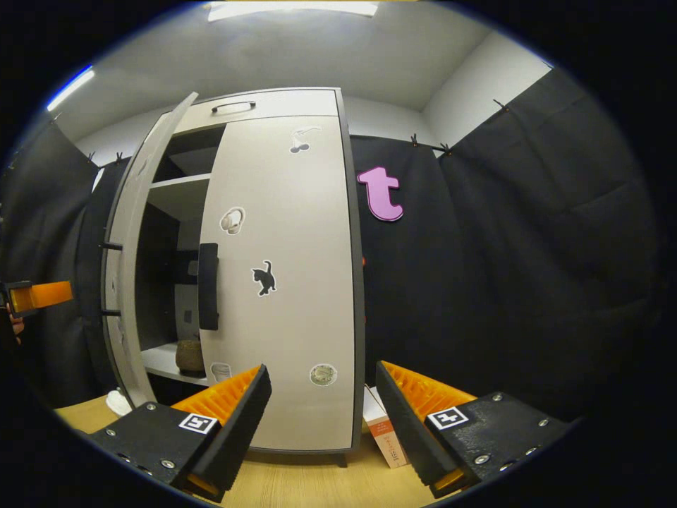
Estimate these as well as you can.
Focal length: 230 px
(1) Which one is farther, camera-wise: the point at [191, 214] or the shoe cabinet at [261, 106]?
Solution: the point at [191, 214]
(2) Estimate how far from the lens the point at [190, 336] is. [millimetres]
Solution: 551 mm
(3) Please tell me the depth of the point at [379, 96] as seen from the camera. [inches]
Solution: 61.6 in
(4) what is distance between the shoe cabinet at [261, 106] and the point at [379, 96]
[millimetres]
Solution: 1793 mm
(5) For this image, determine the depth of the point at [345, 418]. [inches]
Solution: 11.7 in
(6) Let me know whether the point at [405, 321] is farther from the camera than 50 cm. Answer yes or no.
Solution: yes
